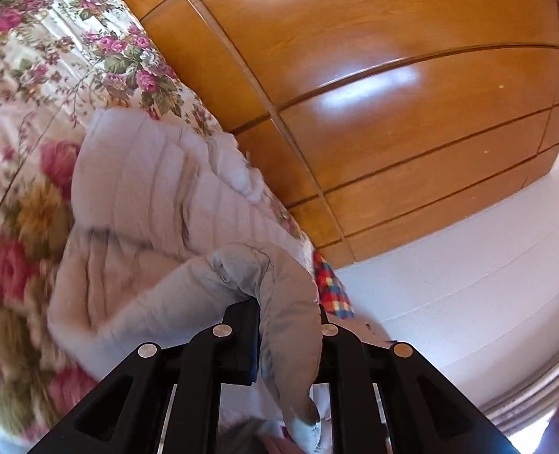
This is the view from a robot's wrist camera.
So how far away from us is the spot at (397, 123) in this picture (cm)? 65.2 cm
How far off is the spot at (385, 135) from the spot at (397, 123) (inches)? 2.3 in
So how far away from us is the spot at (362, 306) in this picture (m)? 1.390 m
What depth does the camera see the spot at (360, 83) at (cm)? 53.4 cm
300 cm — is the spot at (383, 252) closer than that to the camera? Yes
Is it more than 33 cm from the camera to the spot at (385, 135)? Yes
